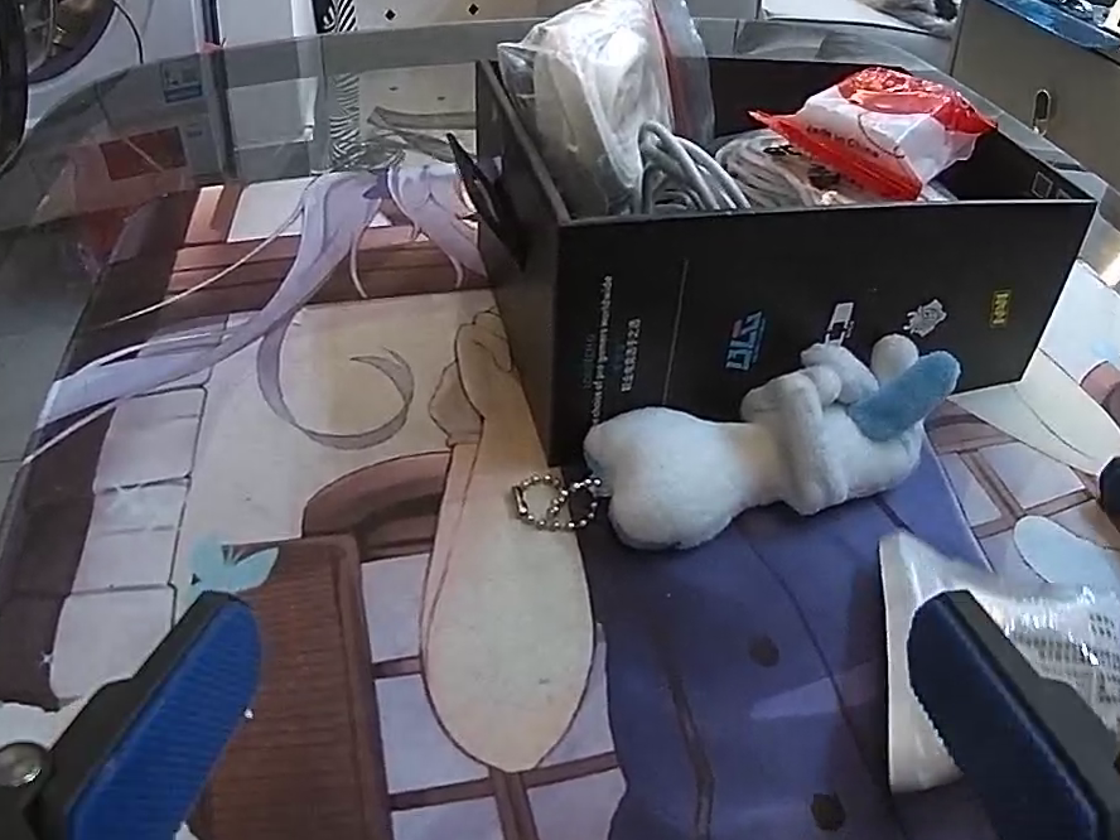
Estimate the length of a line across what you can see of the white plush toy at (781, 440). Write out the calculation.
Physical size ≈ 3.5 cm
Endpoints: (763, 384), (806, 515)
Size in the image = √((806 - 763)² + (515 - 384)²) = 138 px
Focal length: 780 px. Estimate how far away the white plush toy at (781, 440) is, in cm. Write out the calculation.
Distance = focal length · physical size / size in the image = 780 · 3.5 / 138 = 19.8 cm
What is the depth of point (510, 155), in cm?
20.8
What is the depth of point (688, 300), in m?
0.183
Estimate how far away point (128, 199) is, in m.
0.317
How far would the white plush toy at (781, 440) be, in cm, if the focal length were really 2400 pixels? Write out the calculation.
Distance = focal length · physical size / size in the image = 2400 · 3.5 / 138 = 60.9 cm
